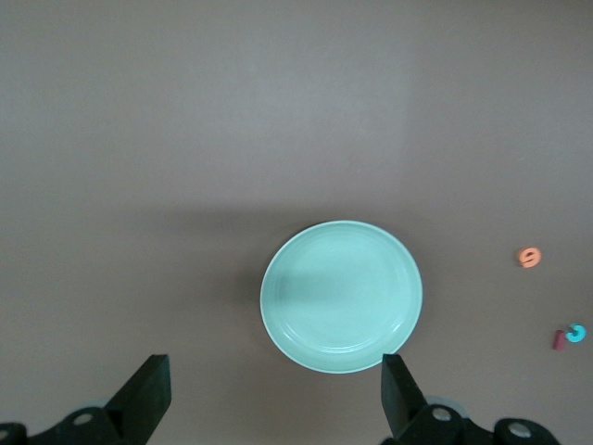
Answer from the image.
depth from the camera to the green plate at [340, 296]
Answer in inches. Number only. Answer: 18.1
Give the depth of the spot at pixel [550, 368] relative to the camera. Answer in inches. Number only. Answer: 19.5
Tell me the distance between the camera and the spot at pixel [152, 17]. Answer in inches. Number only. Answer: 15.4
